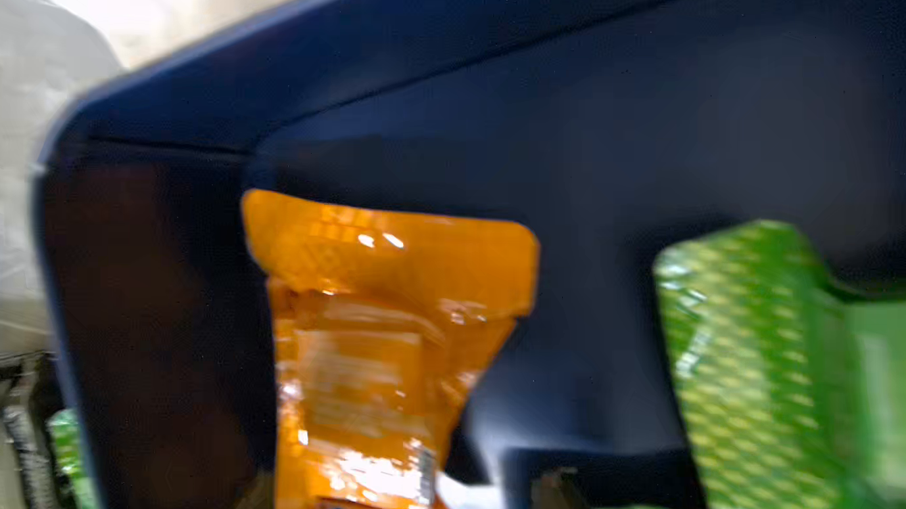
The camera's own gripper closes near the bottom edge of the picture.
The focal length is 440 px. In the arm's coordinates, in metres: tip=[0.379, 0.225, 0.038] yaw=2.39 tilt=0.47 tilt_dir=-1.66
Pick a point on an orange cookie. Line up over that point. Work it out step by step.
Orange cookie: at (365, 352)
Spot straight below the gripper: (401, 474)
Offset right in the picture: about -0.009 m
Offset up in the picture: about 0.026 m
Picture right, in the arm's axes = (cos(yaw), sin(yaw)) = (cos(2.39), sin(2.39)) = (-0.731, 0.683)
Picture up, in the arm's axes = (-sin(yaw), cos(yaw)) = (-0.683, -0.731)
Move = offset right * picture right + offset up * picture up = -0.009 * (-0.731, 0.683) + 0.026 * (-0.683, -0.731) = (-0.011, -0.025) m
Target = tip + move = (0.379, 0.225) + (-0.011, -0.025) = (0.368, 0.200) m
Length of the move = sqrt((-0.011)^2 + (-0.025)^2) = 0.027 m
Lined up to begin with (within 0.02 m)? 0.027 >= 0.02, so no
